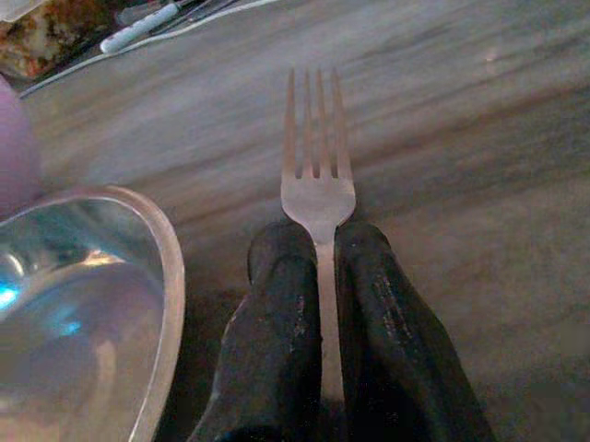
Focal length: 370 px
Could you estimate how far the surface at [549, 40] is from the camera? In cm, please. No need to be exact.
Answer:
Approximately 15cm.
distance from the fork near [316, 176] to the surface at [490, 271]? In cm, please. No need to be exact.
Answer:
Approximately 7cm.
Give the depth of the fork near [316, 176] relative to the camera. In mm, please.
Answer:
Approximately 143mm.
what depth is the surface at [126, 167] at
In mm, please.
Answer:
Approximately 207mm.
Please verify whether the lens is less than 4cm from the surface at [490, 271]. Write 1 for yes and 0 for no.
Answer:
0
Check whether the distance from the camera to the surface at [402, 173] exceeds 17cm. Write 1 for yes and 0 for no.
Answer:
0
